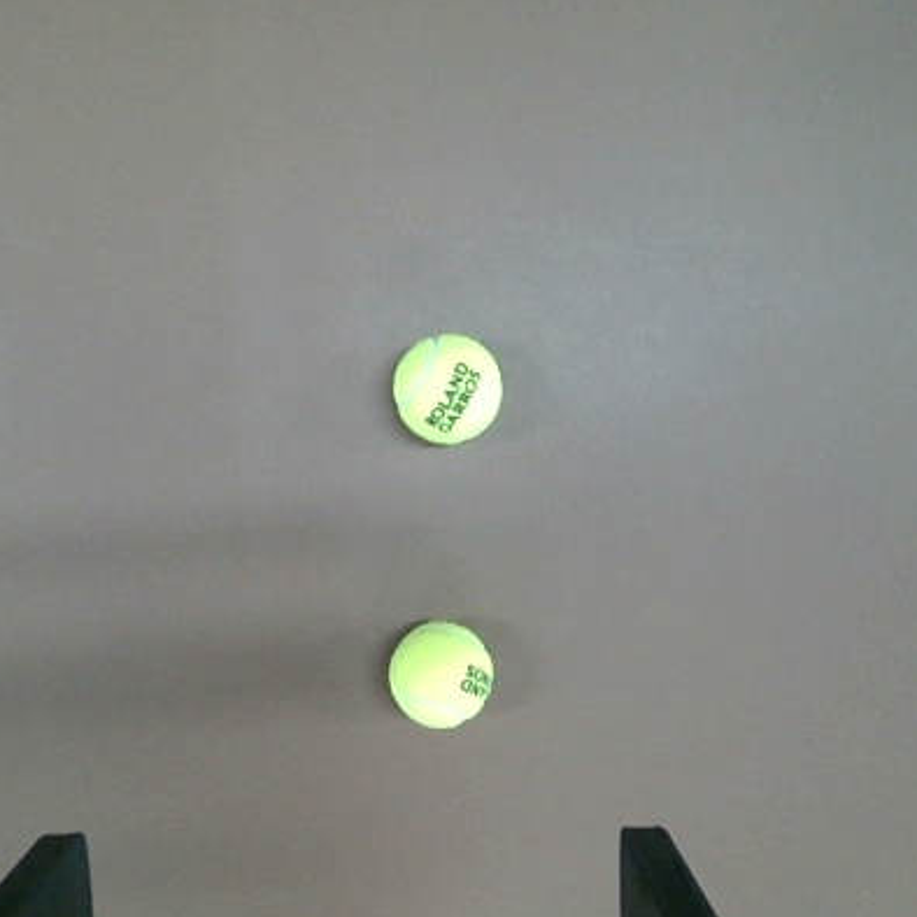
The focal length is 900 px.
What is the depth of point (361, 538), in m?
0.62
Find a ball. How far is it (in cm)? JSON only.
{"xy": [448, 380], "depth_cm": 54.3}
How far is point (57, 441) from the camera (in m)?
0.60
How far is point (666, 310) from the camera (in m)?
0.60
